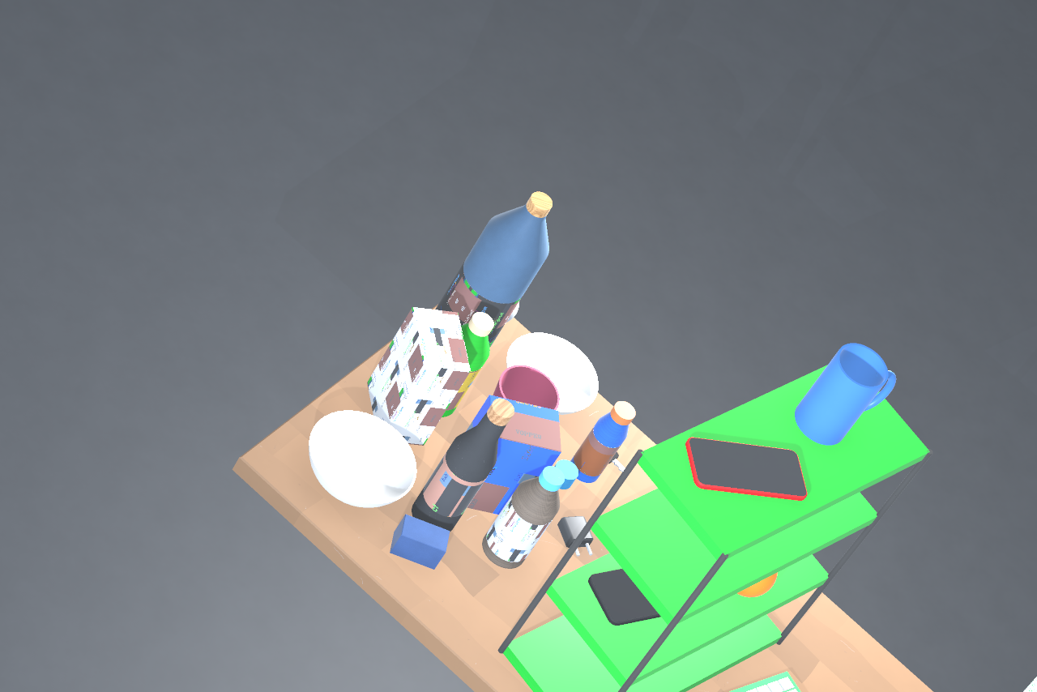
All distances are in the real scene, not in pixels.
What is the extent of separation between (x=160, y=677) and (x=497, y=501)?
851 mm

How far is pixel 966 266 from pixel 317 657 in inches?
67.46

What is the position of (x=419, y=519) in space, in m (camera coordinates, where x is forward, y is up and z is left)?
(4.577, -0.218, 0.125)

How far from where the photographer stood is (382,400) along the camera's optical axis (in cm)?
468.8

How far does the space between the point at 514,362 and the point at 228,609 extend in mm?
809

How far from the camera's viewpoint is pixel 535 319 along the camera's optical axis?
19.909 feet

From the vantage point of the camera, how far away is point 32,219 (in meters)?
5.758

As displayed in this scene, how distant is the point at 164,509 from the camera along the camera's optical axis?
550.0 centimetres

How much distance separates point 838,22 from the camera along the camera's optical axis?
688.6 cm

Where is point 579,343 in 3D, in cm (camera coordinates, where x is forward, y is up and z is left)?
(607.4, 0.3, -10.2)

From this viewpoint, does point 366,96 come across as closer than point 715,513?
No

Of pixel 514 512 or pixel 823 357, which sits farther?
pixel 823 357

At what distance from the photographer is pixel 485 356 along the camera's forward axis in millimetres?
4686

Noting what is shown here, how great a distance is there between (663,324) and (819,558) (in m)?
0.499

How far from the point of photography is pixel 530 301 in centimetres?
609.0

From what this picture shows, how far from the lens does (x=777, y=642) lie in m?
4.744

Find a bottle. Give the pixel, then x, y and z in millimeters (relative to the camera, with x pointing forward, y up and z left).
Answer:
[501, 264], at (4656, 104, 22)

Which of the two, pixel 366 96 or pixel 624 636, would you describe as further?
pixel 366 96
